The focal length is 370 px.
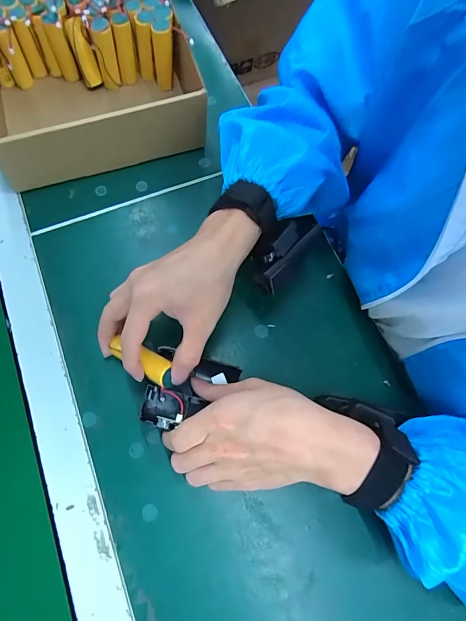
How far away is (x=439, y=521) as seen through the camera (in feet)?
0.831

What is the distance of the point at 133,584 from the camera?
0.951ft

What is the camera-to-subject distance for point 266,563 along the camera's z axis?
0.308 metres

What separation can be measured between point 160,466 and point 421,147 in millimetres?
316

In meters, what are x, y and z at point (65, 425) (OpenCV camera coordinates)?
(-0.156, 0.105, 0.322)

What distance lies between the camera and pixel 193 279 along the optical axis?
0.278 m

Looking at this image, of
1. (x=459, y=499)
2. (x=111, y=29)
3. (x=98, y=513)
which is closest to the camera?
(x=459, y=499)

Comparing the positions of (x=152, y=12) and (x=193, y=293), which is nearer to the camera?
(x=193, y=293)

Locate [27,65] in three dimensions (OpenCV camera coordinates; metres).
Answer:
(-0.254, -0.301, 0.426)

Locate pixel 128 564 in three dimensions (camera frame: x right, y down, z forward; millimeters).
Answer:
(-88, 208, 294)

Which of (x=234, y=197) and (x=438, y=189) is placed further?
(x=234, y=197)

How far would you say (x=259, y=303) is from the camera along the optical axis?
15.02 inches

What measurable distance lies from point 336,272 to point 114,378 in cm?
24.8

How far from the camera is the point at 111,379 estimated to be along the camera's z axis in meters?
0.343

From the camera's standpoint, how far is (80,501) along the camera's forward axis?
0.302m

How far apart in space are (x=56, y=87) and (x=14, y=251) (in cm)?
23.4

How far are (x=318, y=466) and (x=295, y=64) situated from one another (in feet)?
1.040

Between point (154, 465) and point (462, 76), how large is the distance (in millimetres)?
347

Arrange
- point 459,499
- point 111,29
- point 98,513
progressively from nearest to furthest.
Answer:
point 459,499 → point 98,513 → point 111,29

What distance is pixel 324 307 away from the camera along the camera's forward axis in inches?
15.57

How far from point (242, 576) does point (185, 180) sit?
1.274 feet

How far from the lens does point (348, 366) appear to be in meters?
0.376

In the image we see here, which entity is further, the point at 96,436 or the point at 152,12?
the point at 152,12
